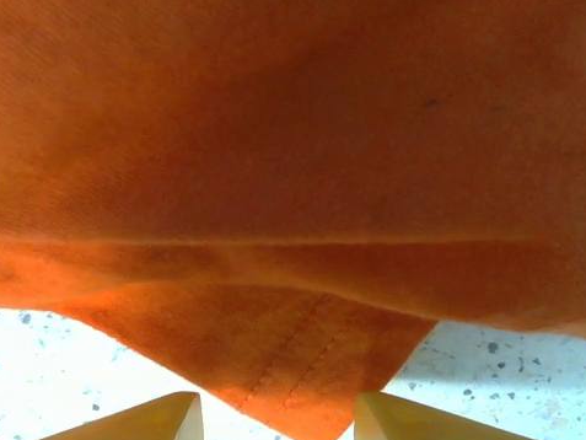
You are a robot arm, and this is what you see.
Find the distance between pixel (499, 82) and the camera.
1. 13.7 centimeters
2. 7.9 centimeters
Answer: 2.
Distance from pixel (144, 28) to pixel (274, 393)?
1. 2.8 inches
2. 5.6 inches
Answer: 1.
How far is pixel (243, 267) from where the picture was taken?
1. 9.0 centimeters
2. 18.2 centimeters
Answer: 1.
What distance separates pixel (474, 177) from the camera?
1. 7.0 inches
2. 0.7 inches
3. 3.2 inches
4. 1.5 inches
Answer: 3.
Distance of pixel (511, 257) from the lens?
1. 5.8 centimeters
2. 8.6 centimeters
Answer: 2.
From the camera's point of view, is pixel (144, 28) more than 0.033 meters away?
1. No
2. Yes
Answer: 2.
